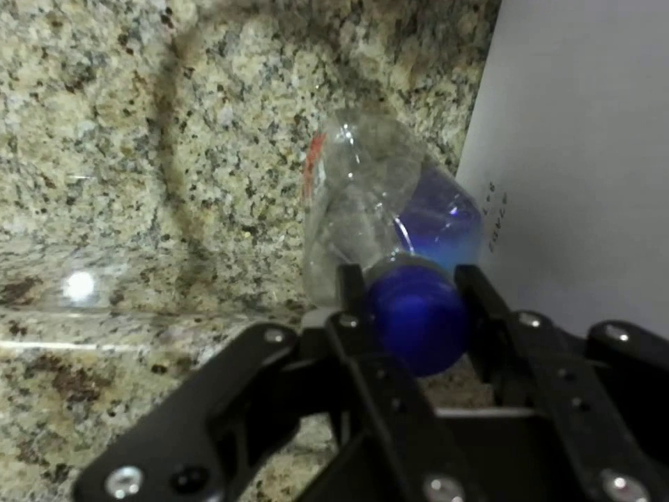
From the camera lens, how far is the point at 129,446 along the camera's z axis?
0.085 m

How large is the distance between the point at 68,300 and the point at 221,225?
0.105 meters

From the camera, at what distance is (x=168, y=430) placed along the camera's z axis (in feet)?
0.290

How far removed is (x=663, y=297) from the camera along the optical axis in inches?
6.59

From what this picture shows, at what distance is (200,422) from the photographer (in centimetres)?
9.0

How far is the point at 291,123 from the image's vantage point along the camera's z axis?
31.4cm

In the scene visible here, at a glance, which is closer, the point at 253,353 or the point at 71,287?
the point at 253,353

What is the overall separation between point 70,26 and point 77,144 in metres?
0.066

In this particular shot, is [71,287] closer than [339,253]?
No

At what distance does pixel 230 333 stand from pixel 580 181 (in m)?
0.173

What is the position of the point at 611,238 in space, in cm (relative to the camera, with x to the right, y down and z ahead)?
(10.3, -0.5, 19.3)

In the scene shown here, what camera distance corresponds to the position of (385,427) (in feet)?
0.273

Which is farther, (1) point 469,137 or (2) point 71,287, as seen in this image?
(1) point 469,137

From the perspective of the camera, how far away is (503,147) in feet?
0.916

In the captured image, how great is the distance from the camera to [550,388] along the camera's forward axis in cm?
9.6

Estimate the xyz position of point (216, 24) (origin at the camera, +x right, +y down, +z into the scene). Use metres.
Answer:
(-0.066, -0.126, 0.284)

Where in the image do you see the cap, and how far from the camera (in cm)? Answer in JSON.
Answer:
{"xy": [419, 318], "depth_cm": 14.4}

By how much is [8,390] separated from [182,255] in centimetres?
12.6
